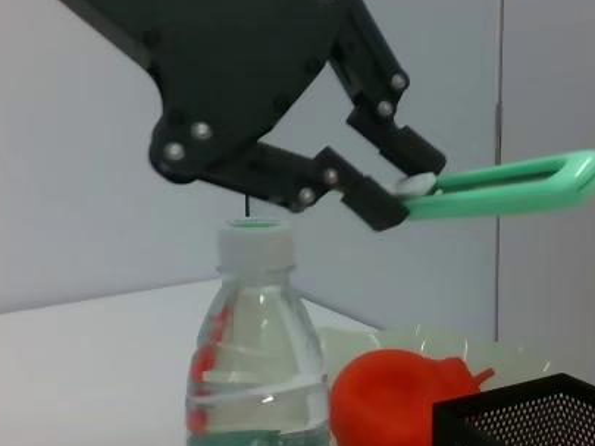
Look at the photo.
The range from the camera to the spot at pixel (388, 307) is 79.8 cm.
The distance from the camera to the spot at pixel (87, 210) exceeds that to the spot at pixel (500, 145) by 27.4 cm.
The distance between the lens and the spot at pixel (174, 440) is 59.2 cm.
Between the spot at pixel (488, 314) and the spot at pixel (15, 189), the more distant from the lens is the spot at pixel (15, 189).
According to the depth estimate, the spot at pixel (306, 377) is 36.7 cm from the camera.
